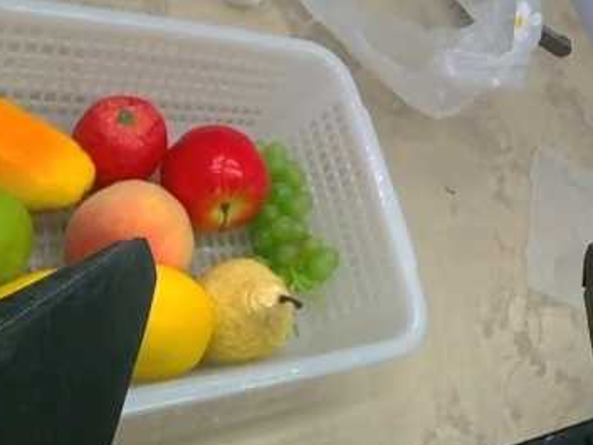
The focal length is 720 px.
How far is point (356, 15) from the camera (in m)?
0.743
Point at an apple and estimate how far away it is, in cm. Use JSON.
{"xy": [214, 175], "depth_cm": 50.8}
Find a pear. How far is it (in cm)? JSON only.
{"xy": [249, 309], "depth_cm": 46.1}
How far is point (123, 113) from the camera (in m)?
0.499
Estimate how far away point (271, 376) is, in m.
0.423
